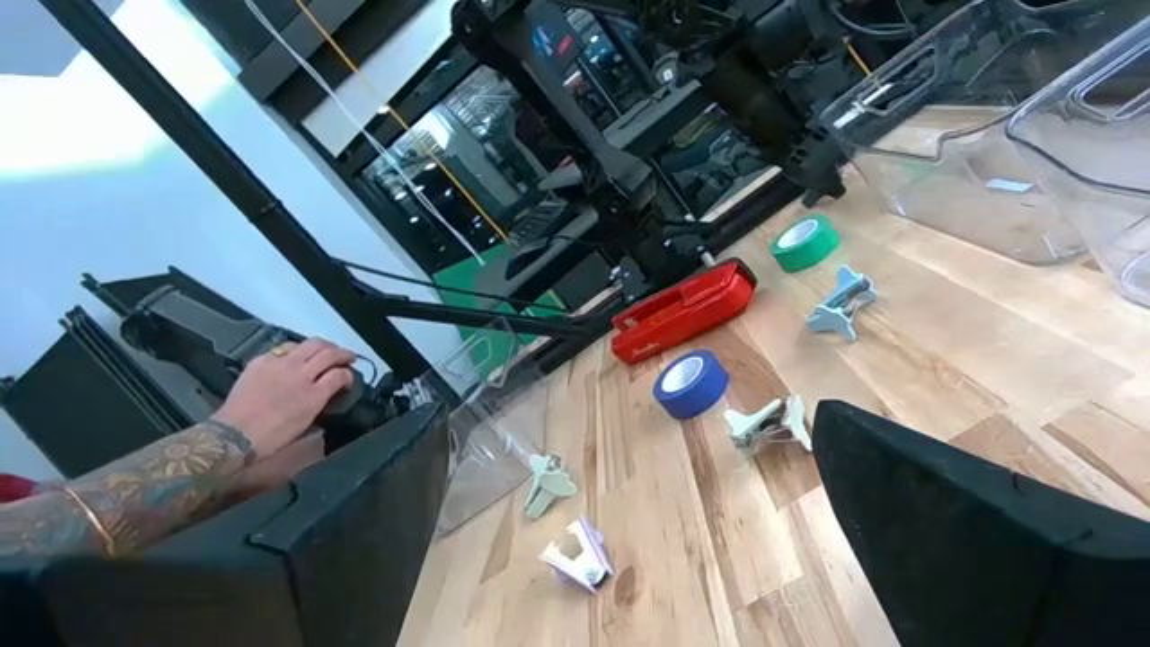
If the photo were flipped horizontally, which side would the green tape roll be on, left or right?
left
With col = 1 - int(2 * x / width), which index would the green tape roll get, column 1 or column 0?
column 0
